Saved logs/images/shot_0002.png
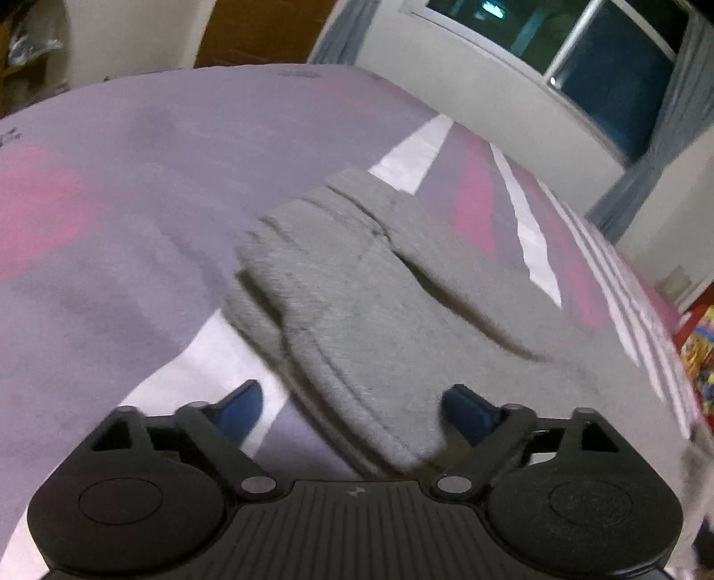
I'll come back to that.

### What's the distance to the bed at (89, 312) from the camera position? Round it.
0.11m

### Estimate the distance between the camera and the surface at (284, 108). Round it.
0.35m

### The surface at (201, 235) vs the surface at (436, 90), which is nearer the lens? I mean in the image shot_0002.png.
The surface at (201, 235)

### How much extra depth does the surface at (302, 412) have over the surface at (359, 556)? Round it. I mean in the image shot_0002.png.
0.09m

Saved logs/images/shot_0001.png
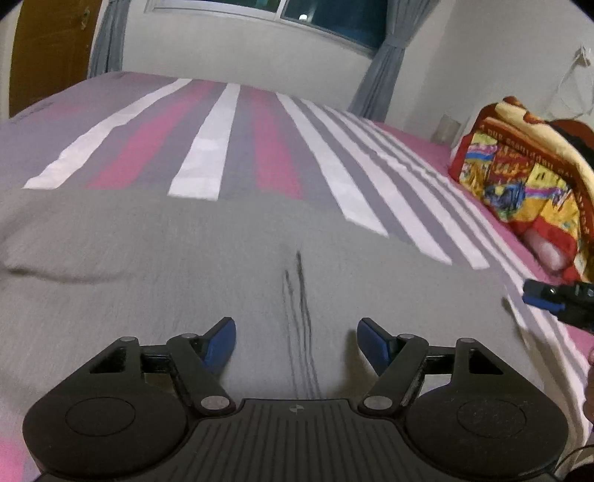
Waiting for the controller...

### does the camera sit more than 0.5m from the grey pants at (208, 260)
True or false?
False

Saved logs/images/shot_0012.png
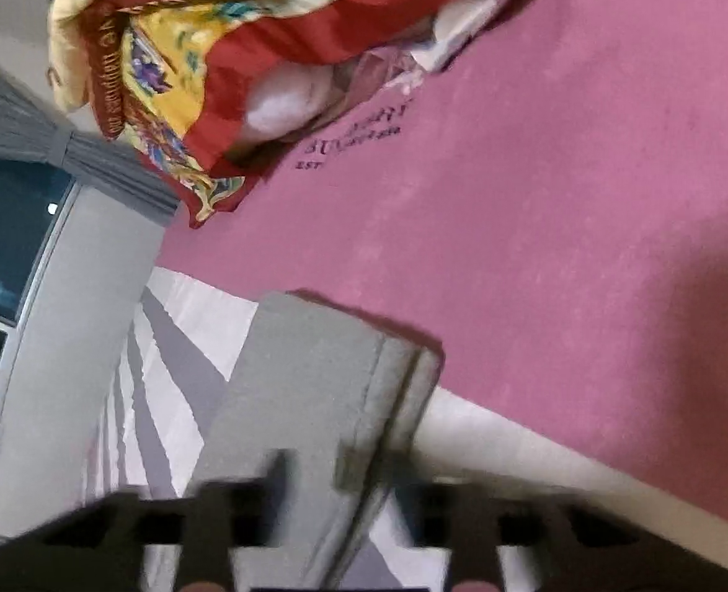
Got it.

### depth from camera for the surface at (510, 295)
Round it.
0.16m

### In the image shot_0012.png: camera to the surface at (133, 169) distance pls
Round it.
1.88m

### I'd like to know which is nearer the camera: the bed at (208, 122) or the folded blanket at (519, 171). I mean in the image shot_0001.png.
The bed

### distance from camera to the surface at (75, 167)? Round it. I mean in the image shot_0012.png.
1.74m

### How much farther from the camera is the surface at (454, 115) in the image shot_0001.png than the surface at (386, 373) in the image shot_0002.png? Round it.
1.36m

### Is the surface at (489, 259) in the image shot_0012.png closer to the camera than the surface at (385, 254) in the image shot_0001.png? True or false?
True

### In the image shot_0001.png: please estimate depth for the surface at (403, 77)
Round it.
1.71m

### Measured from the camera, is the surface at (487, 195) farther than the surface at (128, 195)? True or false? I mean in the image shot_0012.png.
False

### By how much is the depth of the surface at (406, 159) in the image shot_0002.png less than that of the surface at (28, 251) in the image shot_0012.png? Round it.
1.33m

